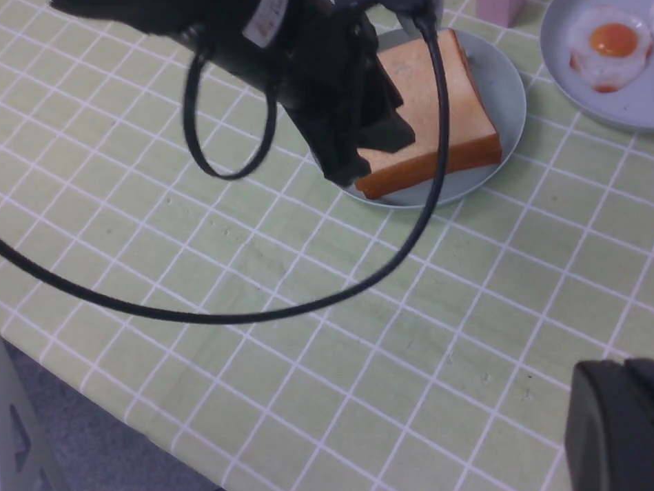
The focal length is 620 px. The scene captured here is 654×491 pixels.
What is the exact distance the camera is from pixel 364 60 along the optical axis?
380 millimetres

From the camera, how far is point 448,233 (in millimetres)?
494

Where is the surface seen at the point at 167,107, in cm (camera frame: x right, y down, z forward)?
(-15.7, -13.6, 63.3)

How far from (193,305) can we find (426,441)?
22.2cm

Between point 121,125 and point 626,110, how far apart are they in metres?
0.467

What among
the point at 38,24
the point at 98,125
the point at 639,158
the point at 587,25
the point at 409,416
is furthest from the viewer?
the point at 38,24

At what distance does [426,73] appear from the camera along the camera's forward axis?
1.684ft

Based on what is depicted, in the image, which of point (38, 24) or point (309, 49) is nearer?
point (309, 49)

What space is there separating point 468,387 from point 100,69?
0.505 meters

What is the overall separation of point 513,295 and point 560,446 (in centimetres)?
11.1

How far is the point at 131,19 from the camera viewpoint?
29.7 cm

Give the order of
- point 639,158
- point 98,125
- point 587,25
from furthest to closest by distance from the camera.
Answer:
point 98,125
point 587,25
point 639,158

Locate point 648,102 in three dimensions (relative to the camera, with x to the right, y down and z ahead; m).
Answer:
(0.260, -0.116, 0.495)

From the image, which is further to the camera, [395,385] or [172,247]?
[172,247]

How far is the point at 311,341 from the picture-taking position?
485 mm

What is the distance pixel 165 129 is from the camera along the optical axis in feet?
2.035

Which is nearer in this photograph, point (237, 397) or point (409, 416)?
point (409, 416)

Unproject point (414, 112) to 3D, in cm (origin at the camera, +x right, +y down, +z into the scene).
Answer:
(7.0, -10.7, 49.9)

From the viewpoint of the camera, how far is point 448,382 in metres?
0.444

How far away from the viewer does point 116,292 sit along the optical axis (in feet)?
1.811

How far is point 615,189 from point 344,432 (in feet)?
0.910

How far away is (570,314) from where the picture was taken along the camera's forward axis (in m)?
0.442

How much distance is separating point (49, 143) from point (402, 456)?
0.469 metres
